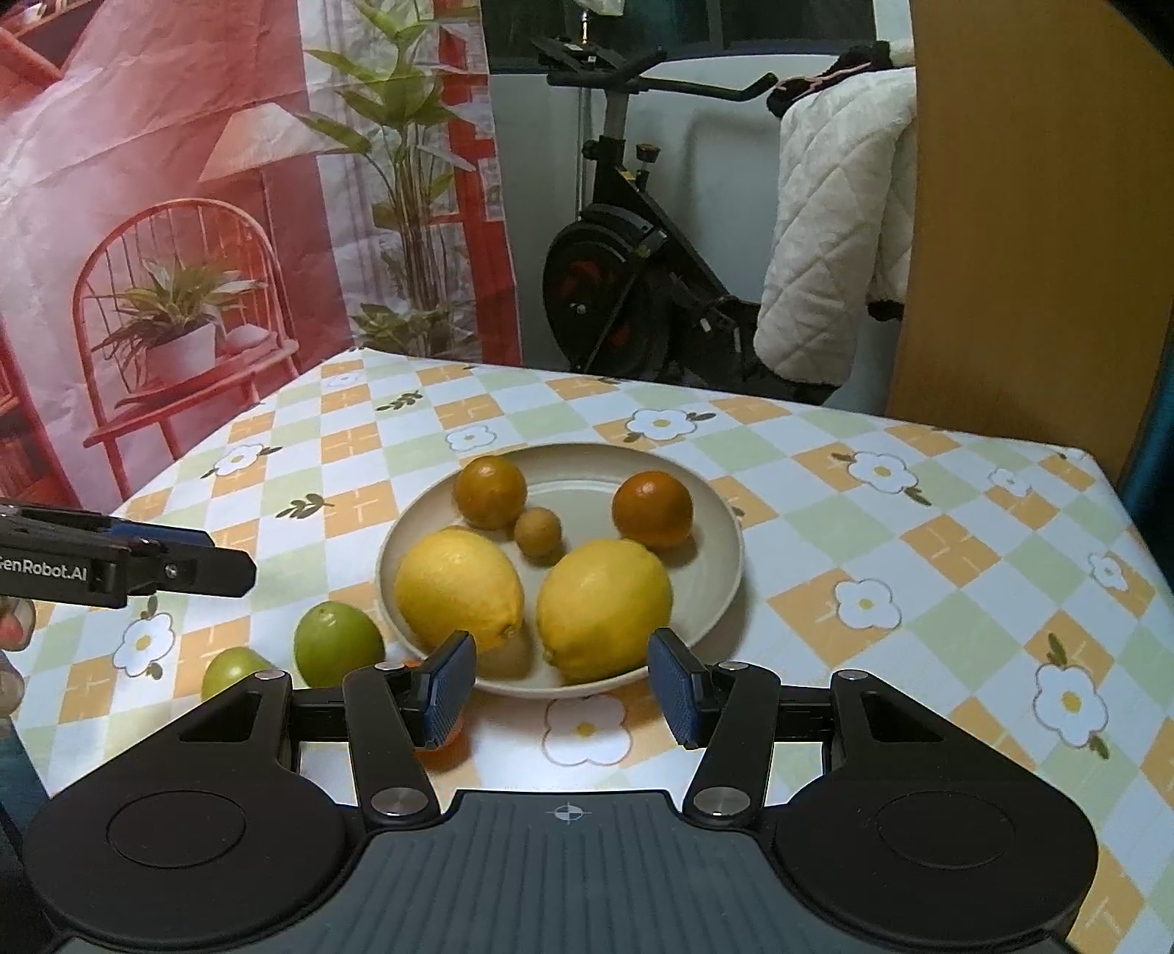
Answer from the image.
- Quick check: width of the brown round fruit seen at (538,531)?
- approx. 2.6 cm
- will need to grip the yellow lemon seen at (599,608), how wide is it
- approx. 5.9 cm
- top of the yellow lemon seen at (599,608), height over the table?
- approx. 5.6 cm
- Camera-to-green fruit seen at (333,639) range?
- approx. 22.8 cm
